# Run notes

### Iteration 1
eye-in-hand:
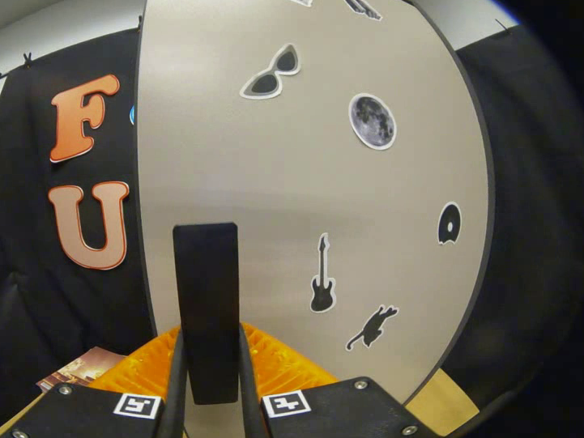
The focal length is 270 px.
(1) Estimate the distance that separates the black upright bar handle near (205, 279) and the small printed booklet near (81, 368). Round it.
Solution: 24 inches
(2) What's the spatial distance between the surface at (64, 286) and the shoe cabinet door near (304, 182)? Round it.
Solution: 34 inches

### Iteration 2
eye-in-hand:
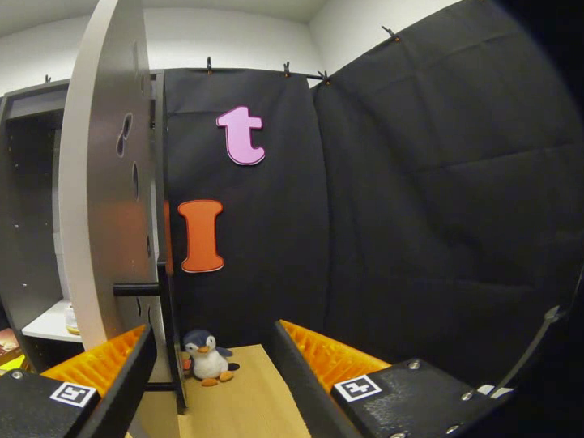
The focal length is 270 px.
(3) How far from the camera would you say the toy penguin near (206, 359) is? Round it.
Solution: 26 inches
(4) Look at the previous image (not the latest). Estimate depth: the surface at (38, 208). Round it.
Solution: 21 inches
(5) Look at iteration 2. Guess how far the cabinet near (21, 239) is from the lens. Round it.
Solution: 14 inches
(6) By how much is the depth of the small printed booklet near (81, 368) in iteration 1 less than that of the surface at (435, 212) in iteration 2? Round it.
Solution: 15 inches
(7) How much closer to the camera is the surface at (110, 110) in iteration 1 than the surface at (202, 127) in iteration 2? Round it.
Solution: 16 inches
